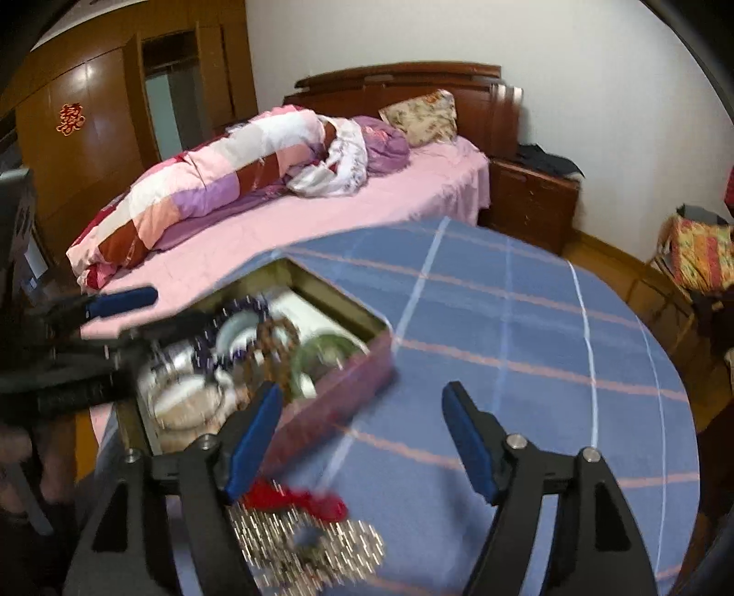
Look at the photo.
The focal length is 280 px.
[request] Depth-wise, which is further back, pixel (512, 460) or pixel (205, 97)?
[reply] Pixel (205, 97).
[request] How far is the tin at (340, 385) from where the picture was taken?
[reply] 16.5 cm.
[request] Kindly provide the distance between pixel (582, 370) and pixel (517, 333).
[reply] 7.3 cm.
